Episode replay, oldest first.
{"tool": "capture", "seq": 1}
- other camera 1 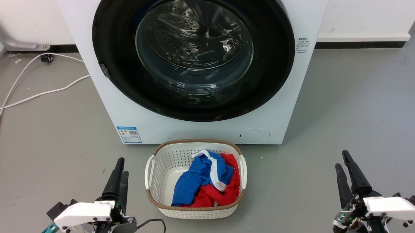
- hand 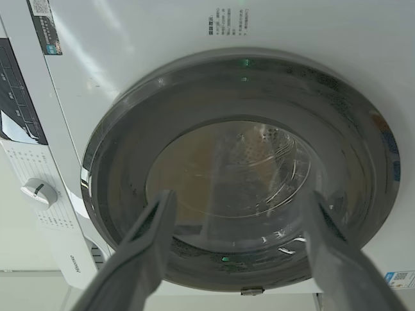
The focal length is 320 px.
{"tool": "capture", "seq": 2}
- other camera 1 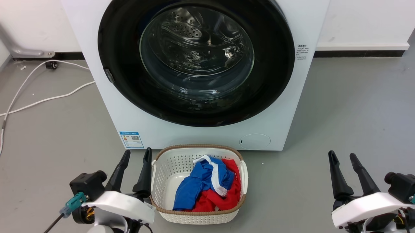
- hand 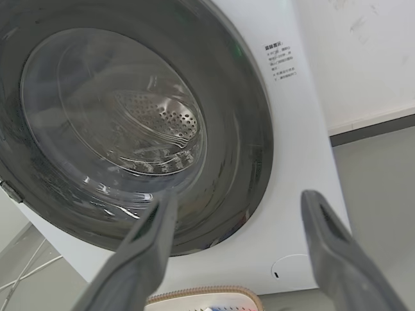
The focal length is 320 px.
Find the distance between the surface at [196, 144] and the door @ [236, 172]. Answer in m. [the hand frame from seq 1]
0.097 metres.
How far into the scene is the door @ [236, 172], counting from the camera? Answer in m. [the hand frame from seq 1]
0.558 metres.
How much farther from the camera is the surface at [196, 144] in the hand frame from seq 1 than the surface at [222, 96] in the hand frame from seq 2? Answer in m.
0.095 metres.
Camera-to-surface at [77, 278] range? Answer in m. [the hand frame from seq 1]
0.678 metres.
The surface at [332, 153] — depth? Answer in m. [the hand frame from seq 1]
0.452 metres.
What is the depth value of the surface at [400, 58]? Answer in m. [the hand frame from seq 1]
0.396 metres.
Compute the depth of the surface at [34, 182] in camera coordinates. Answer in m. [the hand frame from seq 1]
0.532 metres.
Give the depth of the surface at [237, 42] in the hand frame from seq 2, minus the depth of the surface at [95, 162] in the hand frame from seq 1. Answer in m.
-0.071 metres.
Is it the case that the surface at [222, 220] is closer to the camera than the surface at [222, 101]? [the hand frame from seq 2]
No.
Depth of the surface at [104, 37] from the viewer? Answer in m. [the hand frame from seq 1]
0.396 metres.
